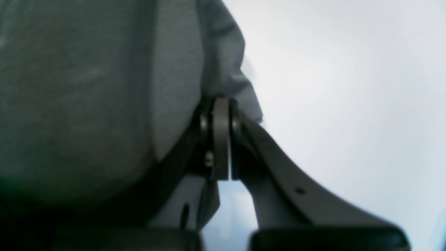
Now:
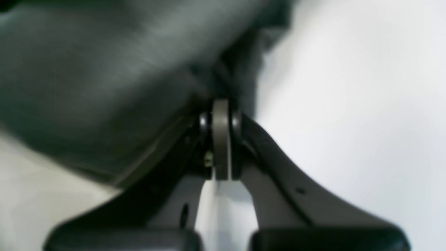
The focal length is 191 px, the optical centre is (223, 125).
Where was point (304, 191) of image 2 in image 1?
on the gripper
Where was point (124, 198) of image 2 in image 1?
on the gripper
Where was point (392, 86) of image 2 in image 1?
hidden
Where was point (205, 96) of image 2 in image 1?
moved
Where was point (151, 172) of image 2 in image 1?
on the gripper
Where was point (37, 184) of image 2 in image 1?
out of view
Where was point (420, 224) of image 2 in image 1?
out of view
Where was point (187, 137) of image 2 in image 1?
on the gripper
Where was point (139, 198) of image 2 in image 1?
on the gripper
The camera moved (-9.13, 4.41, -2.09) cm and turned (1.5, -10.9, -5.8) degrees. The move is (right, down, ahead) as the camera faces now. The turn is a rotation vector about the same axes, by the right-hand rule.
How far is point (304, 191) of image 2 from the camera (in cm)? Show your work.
Match in image 1: it moves with the camera, so can't triangulate
Depth ≈ 5.8 cm
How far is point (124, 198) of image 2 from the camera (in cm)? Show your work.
Match in image 1: it moves with the camera, so can't triangulate
Depth ≈ 5.4 cm
